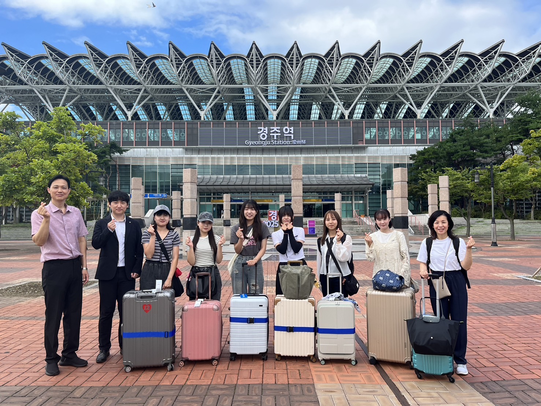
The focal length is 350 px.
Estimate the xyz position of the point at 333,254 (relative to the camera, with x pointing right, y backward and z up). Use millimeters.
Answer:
(840, -4605, -677)

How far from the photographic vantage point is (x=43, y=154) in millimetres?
18672

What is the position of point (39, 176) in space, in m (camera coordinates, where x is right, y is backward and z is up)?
(-10.97, -16.52, 1.28)

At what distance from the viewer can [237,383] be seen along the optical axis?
147 inches

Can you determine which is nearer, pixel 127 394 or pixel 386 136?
pixel 127 394

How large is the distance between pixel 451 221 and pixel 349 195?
4226 centimetres

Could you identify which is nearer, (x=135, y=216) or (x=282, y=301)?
(x=282, y=301)

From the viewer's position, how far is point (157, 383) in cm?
373

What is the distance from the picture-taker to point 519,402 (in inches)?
131

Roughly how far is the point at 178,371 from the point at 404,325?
2.68 m

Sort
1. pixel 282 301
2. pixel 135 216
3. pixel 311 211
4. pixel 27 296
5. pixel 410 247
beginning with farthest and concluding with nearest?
1. pixel 311 211
2. pixel 410 247
3. pixel 135 216
4. pixel 27 296
5. pixel 282 301

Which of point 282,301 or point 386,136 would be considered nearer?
point 282,301

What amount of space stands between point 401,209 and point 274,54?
136ft

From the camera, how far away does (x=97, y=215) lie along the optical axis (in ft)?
148

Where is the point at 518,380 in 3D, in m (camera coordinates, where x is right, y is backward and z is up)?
(2.72, -3.80, -1.94)

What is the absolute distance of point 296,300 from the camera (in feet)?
14.1

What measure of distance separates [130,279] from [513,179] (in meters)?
26.9

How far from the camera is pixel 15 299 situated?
781 cm

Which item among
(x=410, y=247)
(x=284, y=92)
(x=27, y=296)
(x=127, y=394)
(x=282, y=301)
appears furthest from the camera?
(x=284, y=92)

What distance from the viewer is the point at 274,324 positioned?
4.36m

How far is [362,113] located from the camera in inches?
2717

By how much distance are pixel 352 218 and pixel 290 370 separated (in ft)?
118

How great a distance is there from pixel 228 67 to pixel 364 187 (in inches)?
1067
